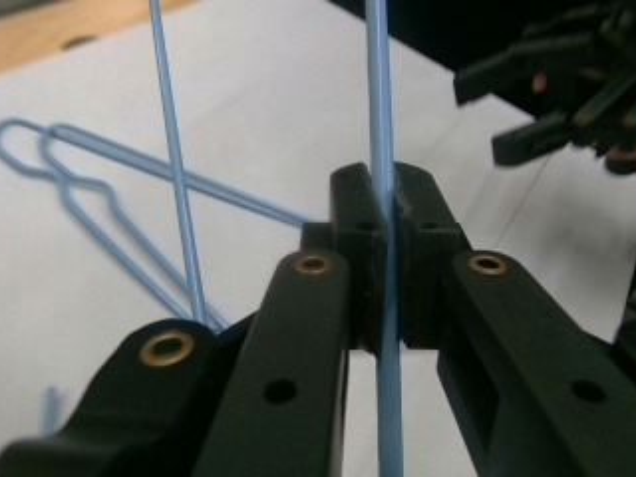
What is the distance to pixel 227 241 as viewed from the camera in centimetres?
30.0

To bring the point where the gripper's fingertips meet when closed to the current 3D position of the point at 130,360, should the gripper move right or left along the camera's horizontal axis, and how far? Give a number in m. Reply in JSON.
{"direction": "left", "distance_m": 0.038}

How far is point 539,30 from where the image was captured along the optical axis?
27.6 centimetres

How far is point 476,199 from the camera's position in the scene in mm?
362

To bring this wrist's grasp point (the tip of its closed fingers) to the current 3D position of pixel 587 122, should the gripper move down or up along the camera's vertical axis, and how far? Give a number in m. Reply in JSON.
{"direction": "up", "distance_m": 0.057}

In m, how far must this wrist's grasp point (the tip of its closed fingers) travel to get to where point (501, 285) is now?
0.043

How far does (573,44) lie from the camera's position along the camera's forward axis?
0.256 m

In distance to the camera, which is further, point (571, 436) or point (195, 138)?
point (195, 138)

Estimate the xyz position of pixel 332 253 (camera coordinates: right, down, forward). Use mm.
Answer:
(3, 3, 83)

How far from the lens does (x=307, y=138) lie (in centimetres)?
37.2

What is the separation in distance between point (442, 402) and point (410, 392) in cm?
2.0

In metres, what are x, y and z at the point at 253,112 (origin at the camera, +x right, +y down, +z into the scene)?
(-0.055, -0.110, 0.380)

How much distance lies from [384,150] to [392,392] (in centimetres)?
5.9

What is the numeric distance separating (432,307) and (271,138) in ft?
0.988

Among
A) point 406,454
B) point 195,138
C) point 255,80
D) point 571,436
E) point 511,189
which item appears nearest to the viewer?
point 571,436

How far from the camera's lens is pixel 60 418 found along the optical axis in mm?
224

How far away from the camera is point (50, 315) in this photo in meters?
0.253

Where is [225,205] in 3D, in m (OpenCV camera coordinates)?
(-0.066, -0.024, 0.317)

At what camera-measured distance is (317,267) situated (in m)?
0.082

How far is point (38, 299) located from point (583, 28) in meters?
0.370

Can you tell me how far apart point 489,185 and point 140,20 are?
39.3 centimetres

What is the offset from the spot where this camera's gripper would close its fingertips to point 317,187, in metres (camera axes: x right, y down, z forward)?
(-0.012, -0.035, 0.234)

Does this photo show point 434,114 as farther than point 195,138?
Yes

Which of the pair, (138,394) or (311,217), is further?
(311,217)

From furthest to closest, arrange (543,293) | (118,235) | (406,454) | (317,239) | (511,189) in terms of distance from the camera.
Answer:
(511,189) > (118,235) > (406,454) > (317,239) > (543,293)

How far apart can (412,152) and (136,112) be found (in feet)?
0.769

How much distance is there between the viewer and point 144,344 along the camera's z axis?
6.5 centimetres
